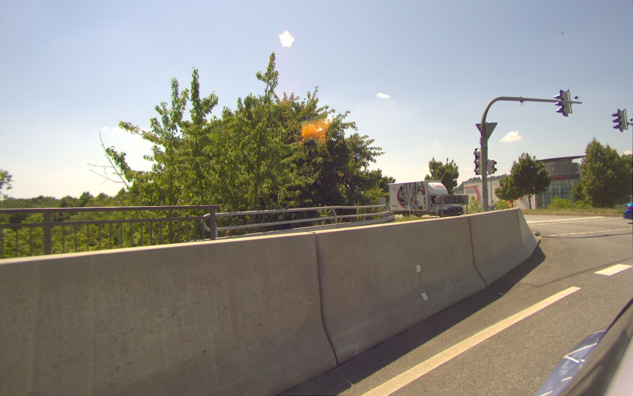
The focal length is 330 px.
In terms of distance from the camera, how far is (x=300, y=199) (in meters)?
11.7

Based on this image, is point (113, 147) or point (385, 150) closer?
point (113, 147)

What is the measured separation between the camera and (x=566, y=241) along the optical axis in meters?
10.1

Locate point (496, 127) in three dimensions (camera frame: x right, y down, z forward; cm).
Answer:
(772, -271, 1377)

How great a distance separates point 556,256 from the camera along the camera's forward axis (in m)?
7.74

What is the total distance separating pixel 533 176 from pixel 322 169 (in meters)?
44.9

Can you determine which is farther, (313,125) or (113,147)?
(313,125)

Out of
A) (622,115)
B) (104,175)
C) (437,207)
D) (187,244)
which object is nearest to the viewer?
(187,244)

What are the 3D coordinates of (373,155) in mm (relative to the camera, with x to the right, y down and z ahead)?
(2717, -1642, 14624)

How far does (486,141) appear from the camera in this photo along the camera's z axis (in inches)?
539

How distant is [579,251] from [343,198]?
7054mm

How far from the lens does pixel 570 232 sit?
12.6 m

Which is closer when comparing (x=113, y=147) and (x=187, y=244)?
(x=187, y=244)

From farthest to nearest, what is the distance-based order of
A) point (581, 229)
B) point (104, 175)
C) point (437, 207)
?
point (437, 207), point (581, 229), point (104, 175)

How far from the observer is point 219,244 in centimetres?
574

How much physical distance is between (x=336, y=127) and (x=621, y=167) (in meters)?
41.3

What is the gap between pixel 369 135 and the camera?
52.1ft

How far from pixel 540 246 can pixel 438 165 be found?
44679mm

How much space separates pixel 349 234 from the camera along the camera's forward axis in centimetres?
1018

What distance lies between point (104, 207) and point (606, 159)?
5118cm

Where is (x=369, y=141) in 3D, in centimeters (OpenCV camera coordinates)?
(253, -224, 1457)

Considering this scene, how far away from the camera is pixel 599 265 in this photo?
6740mm

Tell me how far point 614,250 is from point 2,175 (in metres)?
13.8
